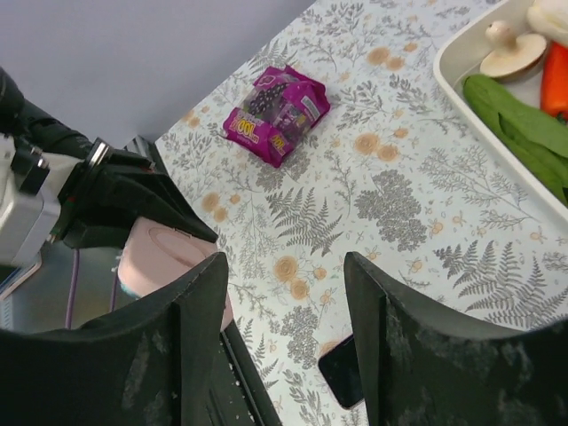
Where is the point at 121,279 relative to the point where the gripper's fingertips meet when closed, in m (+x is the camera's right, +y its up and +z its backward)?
(-0.090, -0.015, -0.042)

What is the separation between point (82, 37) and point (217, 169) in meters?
0.351

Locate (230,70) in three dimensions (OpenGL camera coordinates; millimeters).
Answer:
(-138, 353, -836)

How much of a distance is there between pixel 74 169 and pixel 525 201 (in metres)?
0.485

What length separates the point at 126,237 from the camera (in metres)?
0.270

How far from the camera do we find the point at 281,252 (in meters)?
0.553

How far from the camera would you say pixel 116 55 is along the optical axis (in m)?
0.694

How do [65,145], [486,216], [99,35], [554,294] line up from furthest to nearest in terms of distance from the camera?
[99,35], [486,216], [554,294], [65,145]

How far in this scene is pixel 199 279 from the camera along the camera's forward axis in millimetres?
109

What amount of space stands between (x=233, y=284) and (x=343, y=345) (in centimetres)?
20.7

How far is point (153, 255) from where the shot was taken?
22.6cm

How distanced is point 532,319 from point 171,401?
1.424ft

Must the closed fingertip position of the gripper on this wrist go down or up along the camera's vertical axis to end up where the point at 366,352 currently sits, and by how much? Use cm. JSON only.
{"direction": "down", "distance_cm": 2.3}

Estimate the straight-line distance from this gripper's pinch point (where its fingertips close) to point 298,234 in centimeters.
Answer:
40.4

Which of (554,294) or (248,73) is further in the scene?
(248,73)

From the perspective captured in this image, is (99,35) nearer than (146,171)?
No

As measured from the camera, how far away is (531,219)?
0.422 metres

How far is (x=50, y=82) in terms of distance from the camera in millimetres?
674

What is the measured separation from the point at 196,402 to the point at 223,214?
54.4cm

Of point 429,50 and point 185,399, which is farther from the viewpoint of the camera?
point 429,50

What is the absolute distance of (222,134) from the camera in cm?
71.6

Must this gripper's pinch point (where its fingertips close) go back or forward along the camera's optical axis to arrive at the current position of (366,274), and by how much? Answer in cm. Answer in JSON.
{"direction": "back", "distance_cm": 3.7}

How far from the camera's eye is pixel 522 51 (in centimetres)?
45.8

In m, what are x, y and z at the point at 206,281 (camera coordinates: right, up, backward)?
(-0.027, -0.021, -0.114)

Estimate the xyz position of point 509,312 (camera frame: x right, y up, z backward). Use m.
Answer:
(0.256, -0.111, -0.396)

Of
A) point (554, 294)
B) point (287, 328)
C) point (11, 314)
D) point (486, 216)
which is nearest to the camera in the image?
point (554, 294)

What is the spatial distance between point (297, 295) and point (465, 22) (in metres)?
0.521
